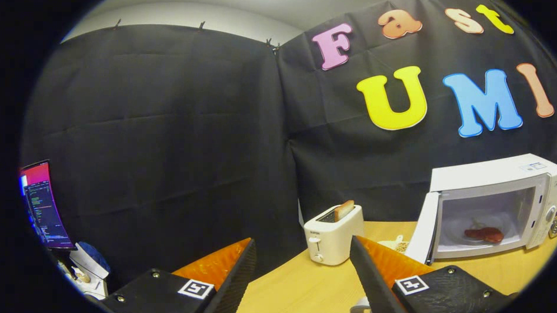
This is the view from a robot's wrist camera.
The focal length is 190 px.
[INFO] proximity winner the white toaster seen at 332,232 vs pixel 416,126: white toaster seen at 332,232
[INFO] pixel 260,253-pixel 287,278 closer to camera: pixel 287,278
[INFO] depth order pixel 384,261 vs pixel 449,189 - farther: pixel 449,189
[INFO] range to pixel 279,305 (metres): 0.330
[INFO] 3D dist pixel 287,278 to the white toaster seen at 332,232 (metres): 0.216
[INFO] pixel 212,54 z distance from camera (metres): 0.855
